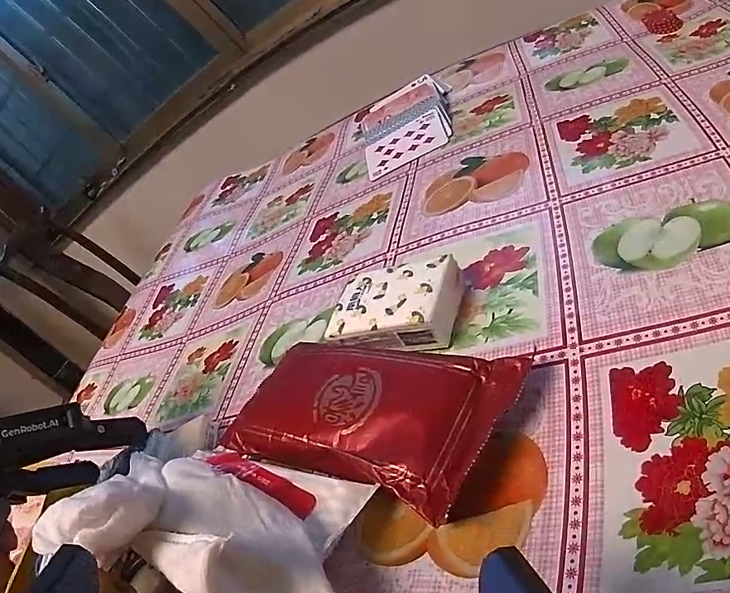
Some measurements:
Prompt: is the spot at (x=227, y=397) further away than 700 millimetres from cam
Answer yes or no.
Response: No

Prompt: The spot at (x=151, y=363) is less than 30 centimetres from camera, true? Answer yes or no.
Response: No

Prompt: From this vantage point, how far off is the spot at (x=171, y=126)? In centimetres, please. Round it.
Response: ~151 centimetres

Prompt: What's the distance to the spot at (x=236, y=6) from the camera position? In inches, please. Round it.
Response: ~53 inches

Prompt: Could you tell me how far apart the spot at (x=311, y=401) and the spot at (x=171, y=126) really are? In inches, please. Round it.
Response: ~60 inches

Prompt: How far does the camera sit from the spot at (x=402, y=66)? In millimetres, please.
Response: ~1248 millimetres

